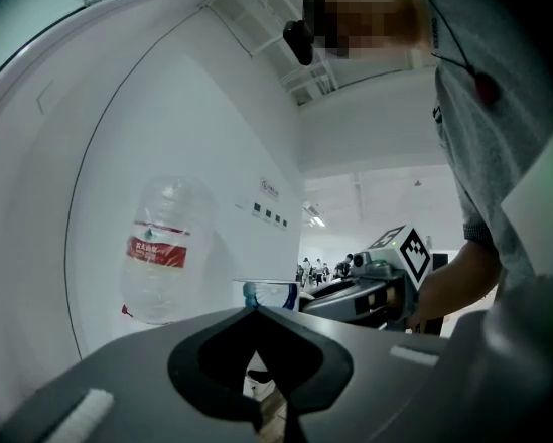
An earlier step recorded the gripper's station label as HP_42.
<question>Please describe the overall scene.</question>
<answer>A gripper's dark jaws are in the foreground, with a large clear plastic bottle standing to the left against a white surface. On the right, a person in short sleeves is next to a handheld device with black and white square markers. A bright room with a few people in the distance can be seen behind.</answer>
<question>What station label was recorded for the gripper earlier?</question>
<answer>It was HP_42.</answer>
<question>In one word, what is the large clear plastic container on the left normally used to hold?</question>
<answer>Water</answer>
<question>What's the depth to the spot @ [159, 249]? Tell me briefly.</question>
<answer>Estimated at 31.2 centimetres.</answer>
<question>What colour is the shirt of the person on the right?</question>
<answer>The person's shirt is grey.</answer>
